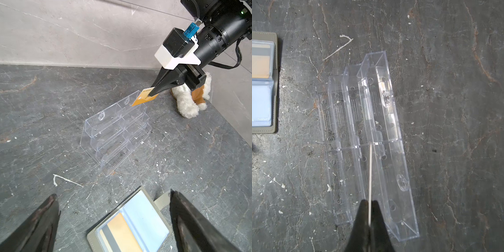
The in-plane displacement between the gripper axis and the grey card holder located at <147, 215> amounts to 0.069 m to the right and 0.232 m down.
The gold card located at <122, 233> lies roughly 0.249 m from the fingertips.
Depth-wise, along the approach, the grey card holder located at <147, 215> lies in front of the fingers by 0.137 m.
